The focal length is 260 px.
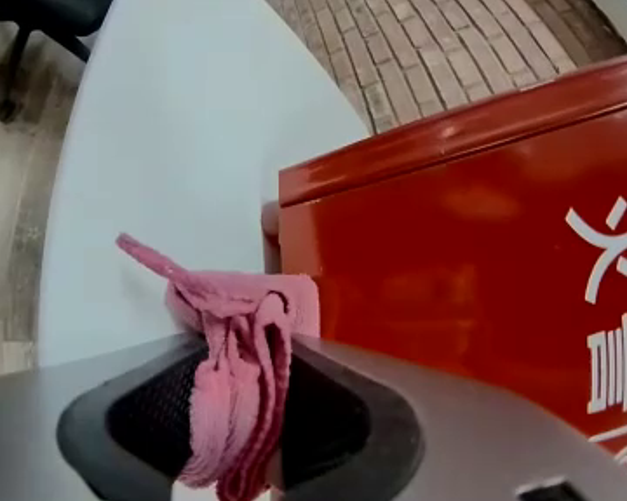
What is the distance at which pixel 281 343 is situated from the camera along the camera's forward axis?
0.091 meters

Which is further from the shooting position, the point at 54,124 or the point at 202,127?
the point at 54,124

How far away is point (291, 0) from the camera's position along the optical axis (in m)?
0.798

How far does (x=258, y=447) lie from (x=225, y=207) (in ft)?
0.377

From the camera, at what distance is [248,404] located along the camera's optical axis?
0.282 feet

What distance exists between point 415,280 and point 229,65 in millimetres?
191

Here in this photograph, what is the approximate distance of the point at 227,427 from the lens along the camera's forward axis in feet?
0.274

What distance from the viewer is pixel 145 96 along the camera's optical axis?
0.096 metres

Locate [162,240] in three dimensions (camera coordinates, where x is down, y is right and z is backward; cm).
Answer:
(-0.3, -6.4, -10.1)

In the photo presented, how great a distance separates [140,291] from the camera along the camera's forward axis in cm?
8.9

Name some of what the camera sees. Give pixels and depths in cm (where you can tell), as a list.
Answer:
- white table (162, 93): 10.6 cm
- red metal fire extinguisher box (532, 253)
- crumpled pink cloth (248, 312): 8.8 cm

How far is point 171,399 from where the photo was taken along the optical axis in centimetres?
7.2

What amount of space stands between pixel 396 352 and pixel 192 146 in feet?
0.458

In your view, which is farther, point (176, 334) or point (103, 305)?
point (176, 334)

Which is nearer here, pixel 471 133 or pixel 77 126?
pixel 77 126

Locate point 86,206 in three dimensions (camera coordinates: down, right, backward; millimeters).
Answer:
(-14, -82, -72)

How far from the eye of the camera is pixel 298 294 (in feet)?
0.378

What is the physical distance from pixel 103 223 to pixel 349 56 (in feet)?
2.814
